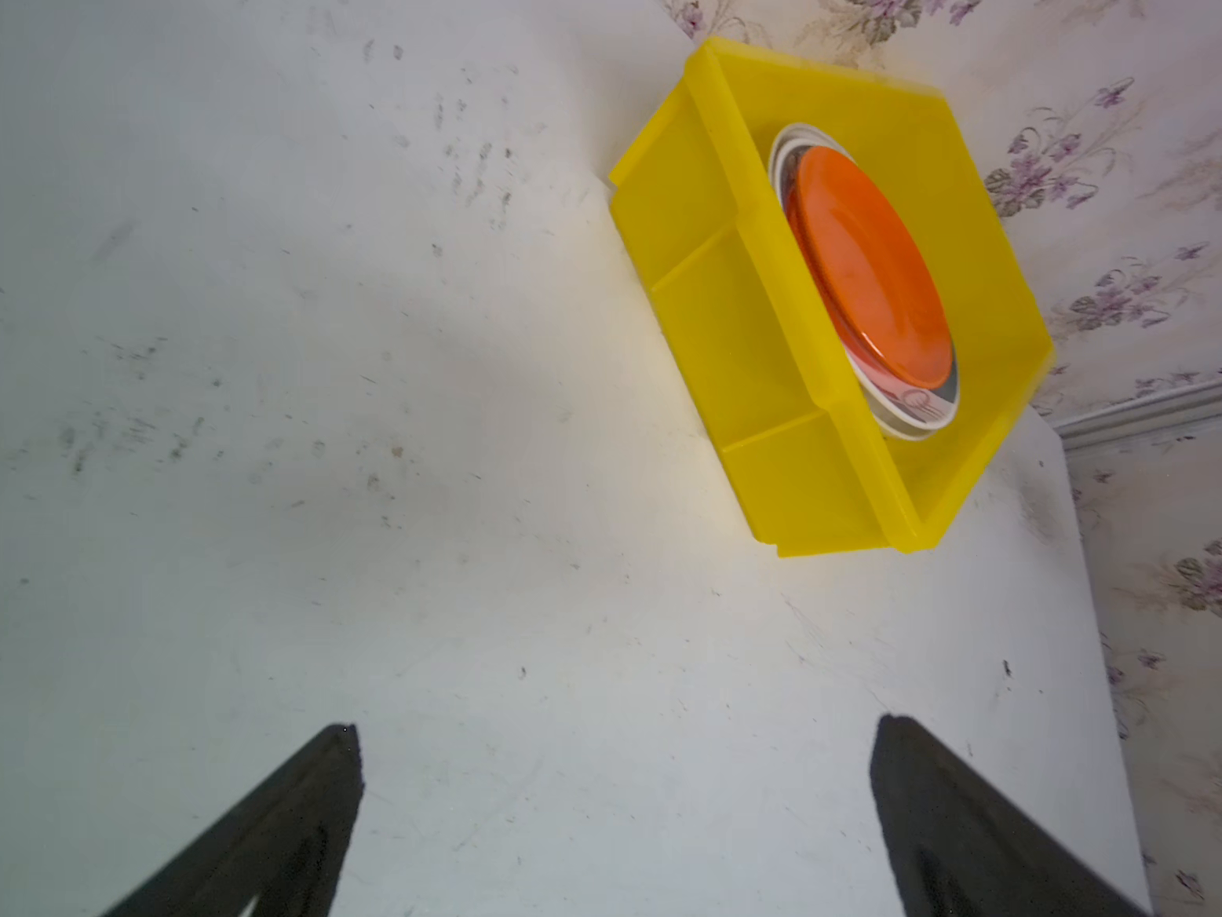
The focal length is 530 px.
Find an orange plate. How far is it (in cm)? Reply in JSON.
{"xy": [864, 253], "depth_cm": 31.1}
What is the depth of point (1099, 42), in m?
0.429
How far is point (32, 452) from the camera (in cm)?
15.1
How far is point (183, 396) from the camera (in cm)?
17.5
